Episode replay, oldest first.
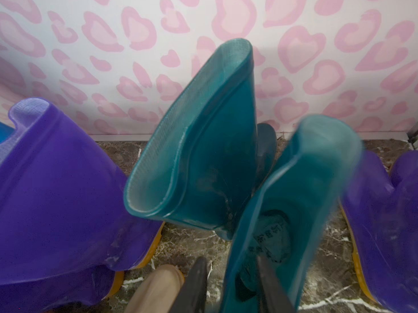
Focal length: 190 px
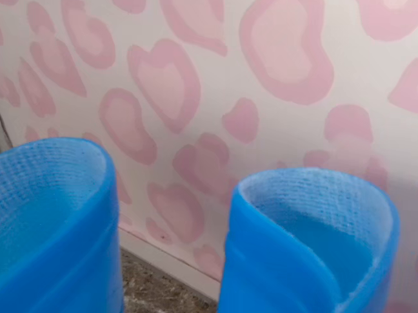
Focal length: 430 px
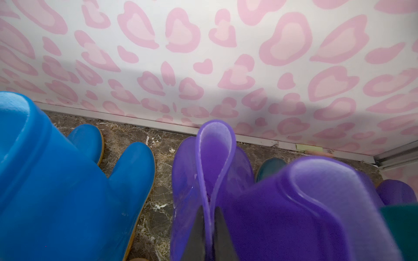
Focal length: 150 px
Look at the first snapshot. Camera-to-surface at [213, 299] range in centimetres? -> 32.2 centimetres
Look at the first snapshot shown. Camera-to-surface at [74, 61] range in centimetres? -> 40.9 centimetres
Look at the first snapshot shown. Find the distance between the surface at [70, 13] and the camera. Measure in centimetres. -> 33.5 centimetres
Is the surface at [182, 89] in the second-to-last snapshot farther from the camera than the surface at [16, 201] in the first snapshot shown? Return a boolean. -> true
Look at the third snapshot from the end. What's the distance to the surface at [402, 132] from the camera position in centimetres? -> 39.9 centimetres
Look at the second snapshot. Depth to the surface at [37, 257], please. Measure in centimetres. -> 11.7 centimetres
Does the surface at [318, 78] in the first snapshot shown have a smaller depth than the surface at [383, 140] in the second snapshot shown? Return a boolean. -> false
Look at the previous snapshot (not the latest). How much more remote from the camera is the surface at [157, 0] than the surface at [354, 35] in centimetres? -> 8.1 centimetres
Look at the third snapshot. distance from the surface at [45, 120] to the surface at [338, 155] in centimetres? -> 60.4 centimetres
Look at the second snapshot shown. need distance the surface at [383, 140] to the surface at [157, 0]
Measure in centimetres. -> 18.6 centimetres
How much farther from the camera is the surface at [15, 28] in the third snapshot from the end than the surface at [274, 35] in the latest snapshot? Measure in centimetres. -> 16.0 centimetres
